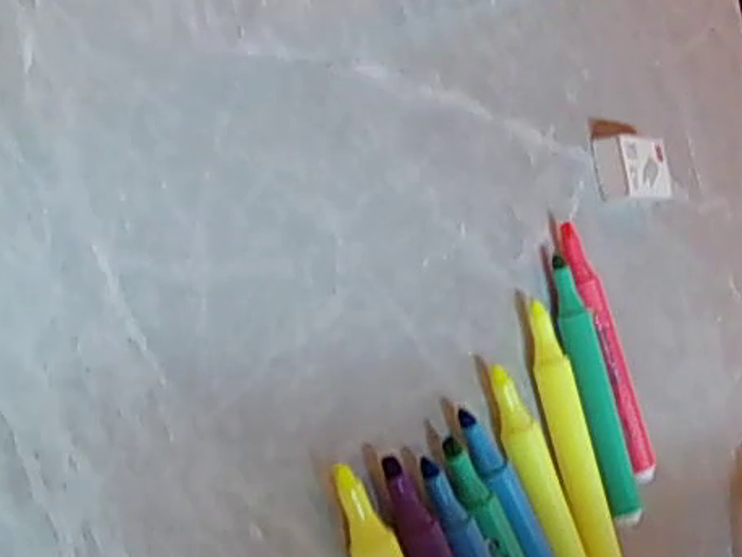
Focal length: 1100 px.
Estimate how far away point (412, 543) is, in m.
0.337
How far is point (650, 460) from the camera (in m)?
0.484
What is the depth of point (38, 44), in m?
0.260
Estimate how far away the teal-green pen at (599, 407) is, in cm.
47.1
